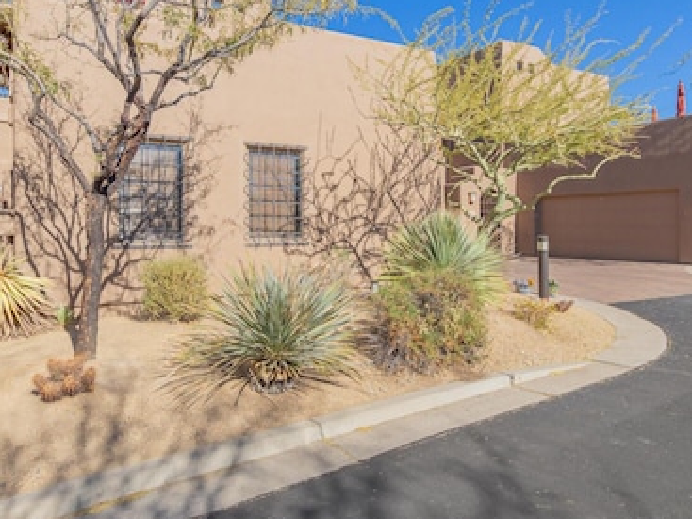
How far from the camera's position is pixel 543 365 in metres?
5.94

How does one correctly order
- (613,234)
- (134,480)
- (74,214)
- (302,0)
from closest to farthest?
1. (134,480)
2. (302,0)
3. (74,214)
4. (613,234)

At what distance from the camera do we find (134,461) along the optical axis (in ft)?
11.5

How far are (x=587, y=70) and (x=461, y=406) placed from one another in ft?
19.9

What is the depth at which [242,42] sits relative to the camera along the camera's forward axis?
515 cm

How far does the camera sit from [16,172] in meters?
7.18

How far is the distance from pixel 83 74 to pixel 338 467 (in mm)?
6884

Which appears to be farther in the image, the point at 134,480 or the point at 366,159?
the point at 366,159

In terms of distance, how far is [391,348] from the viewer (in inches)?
214

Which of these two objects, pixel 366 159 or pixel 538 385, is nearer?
pixel 538 385

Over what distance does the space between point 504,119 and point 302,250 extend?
4062 mm

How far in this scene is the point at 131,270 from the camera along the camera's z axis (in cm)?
793

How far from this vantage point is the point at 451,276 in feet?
19.4

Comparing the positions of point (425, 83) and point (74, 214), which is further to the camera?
point (425, 83)

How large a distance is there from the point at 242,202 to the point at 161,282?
2216mm

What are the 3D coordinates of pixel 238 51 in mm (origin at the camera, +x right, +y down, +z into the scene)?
(-1203, -2315, 5554)

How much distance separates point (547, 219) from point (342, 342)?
17709mm

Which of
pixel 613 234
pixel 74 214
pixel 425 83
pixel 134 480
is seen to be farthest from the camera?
pixel 613 234

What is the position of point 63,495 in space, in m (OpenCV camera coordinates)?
(-1.67, 1.38, 3.05)

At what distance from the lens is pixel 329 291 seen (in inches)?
204

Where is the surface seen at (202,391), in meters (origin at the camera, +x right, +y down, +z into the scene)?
(-1.28, 1.16, 4.60)

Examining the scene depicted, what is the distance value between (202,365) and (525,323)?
422cm

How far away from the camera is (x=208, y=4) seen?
16.3 feet
